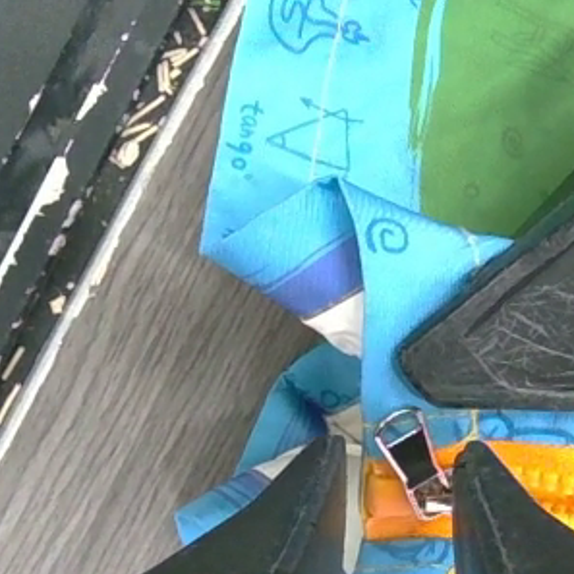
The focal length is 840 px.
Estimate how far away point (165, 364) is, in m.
0.22
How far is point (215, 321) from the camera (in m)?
0.23
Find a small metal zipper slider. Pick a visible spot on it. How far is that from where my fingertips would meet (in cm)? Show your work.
Where the fingertips would meet: pixel (394, 455), depth ≈ 14.9 cm
Small metal zipper slider: pixel (401, 431), depth ≈ 15.4 cm
Forward = object depth − fingertip depth = 15.4 − 14.9 = 0.5 cm
Right of the fingertips ≈ 0.1 cm
Down from the fingertips ≈ -0.4 cm
Straight-line distance = √(forward² + right² + down²) = √(0.5² + 0.1² + (-0.4)²) = 0.6 cm
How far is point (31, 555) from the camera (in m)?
0.22
